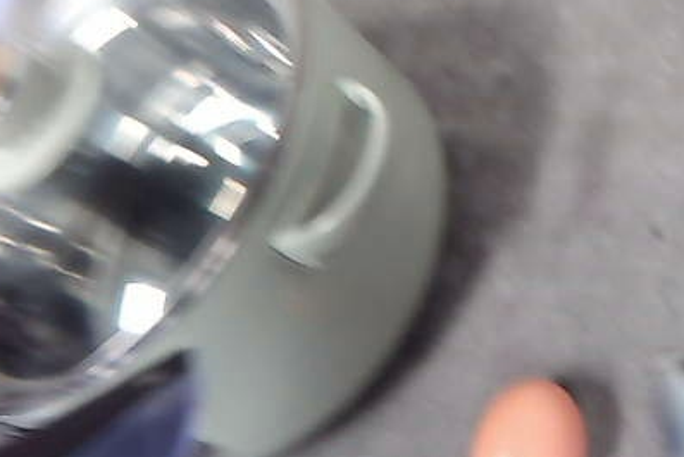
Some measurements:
Operator: Which side of the lid at pixel (166, 73), right or left from the camera's view, can a gripper come in from sideways with no risk of bumping the egg at pixel (529, 449)?
Robot: Left
Operator: Suppose the picture is rotated 270 degrees clockwise. Is the egg at pixel (529, 449) then in the top or bottom half?
Robot: Top
Operator: Should a centred tool travel towards or away from the left side of the frame to grab the large round sage-green electric pot at pixel (190, 164)?
Robot: Towards
